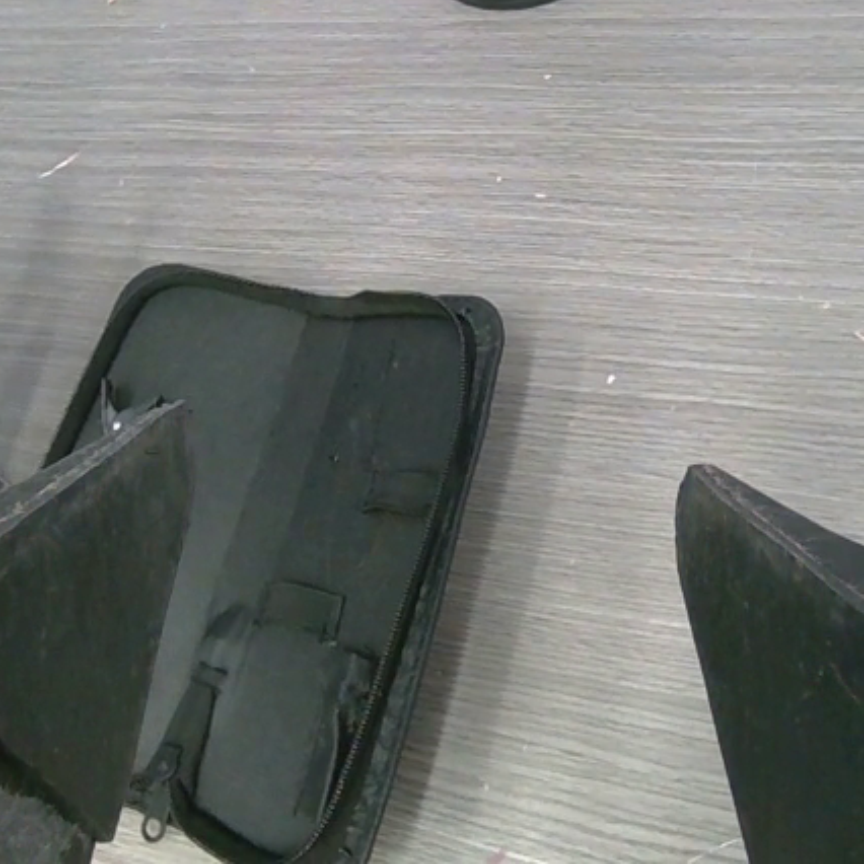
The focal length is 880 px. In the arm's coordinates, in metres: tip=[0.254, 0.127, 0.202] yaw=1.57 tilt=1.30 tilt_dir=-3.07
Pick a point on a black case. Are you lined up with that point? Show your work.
Black case: pixel (335, 388)
Going straight down, the gripper lands at: (562, 631)
Offset right in the picture ≈ -0.086 m
Offset up in the picture ≈ 0.099 m
Picture right, in the arm's axes = (cos(yaw), sin(yaw)) = (cos(1.57), sin(1.57)) = (0.001, 1.000)
Picture up, in the arm's axes = (-sin(yaw), cos(yaw)) = (-1.000, 0.001)
Move = offset right · picture right + offset up · picture up = -0.086 · (0.001, 1.000) + 0.099 · (-1.000, 0.001) = (-0.099, -0.086) m
New position = tip + move = (0.254, 0.127) + (-0.099, -0.086) = (0.155, 0.041) m
Length of the move = √((-0.099)² + (-0.086)²) = 0.131 m
Lined up (within 0.02 m)? 0.131 ≥ 0.02, so no
